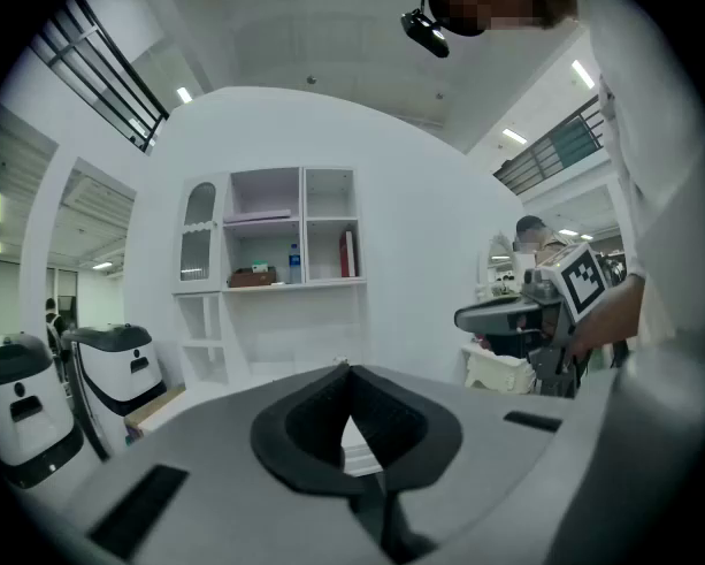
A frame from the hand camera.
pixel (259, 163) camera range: 106 centimetres
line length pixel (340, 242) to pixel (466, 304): 104 centimetres
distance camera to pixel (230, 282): 78 centimetres
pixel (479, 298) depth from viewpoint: 119 centimetres
